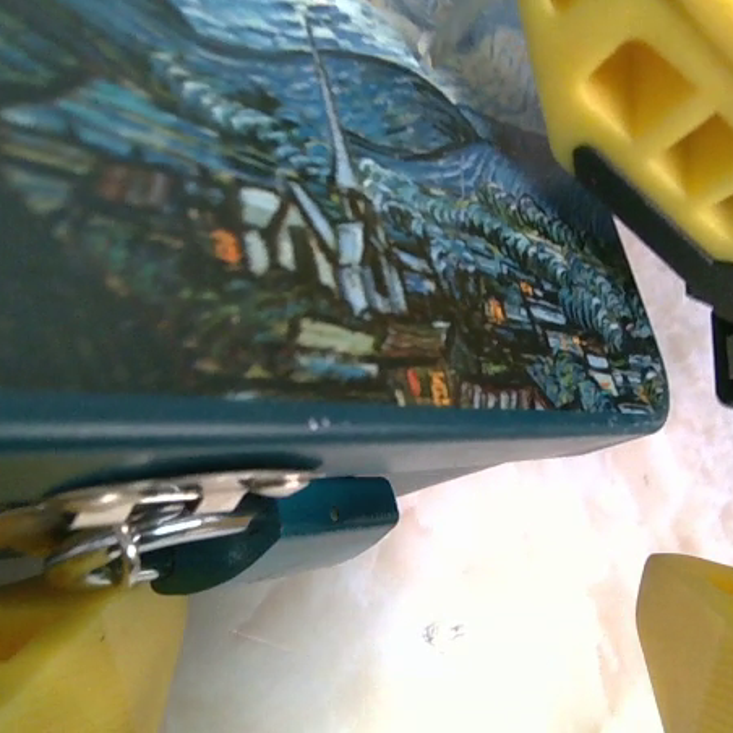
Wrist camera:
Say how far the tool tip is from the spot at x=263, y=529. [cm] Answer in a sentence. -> The spot at x=263, y=529 is located 3.2 cm from the end effector's fingertips.
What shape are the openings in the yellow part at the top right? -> Roughly square
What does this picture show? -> A close-up of a dark teal case with a swirling painted village scene on it and a metal clasp on its side, resting on a pale surface among yellow gripper parts.
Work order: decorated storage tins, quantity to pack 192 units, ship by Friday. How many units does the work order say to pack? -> The work order says to pack 192 units.
